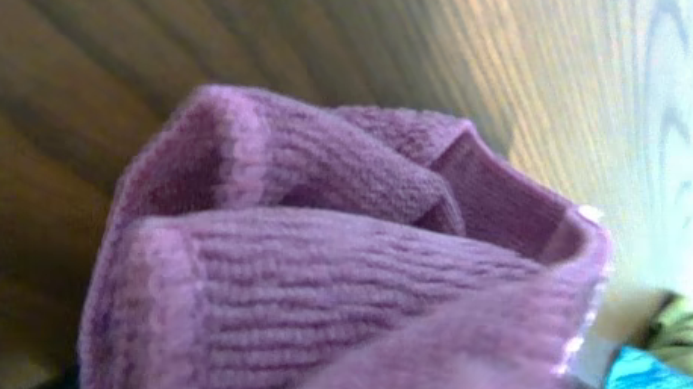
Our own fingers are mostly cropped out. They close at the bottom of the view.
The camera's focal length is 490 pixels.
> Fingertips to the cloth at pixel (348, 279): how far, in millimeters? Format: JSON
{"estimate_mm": 28}
